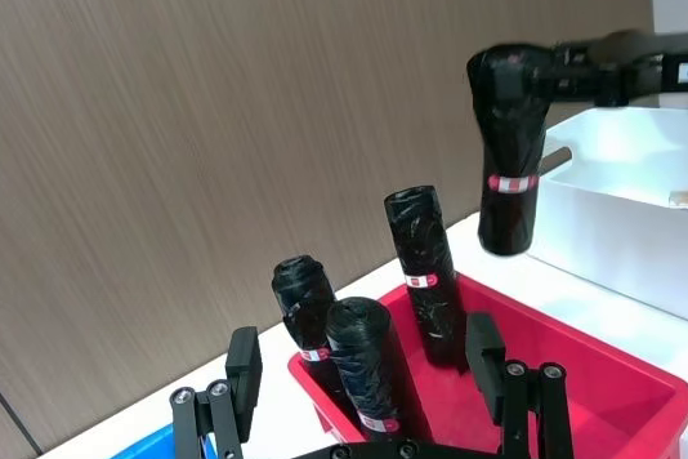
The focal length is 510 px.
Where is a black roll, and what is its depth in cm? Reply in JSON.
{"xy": [367, 351], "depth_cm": 29.1}
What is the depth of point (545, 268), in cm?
55.9
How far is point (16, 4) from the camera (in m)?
0.439
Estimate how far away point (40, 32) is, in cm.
45.1
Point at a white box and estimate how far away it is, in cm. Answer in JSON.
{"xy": [607, 228], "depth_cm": 45.4}
